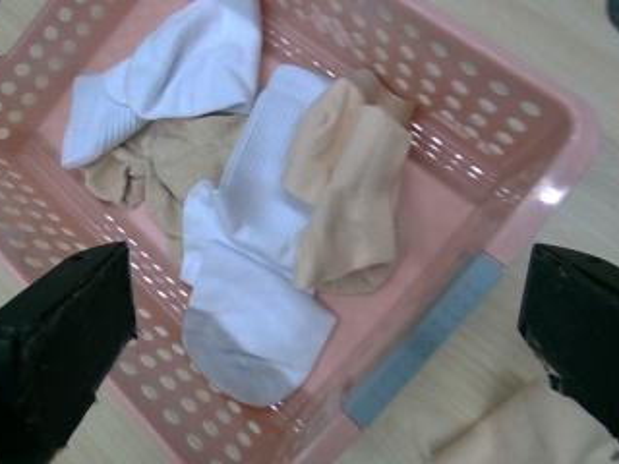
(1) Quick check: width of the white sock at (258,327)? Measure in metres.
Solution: approx. 0.078 metres
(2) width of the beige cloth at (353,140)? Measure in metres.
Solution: approx. 0.059 metres
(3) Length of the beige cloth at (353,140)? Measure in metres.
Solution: approx. 0.121 metres
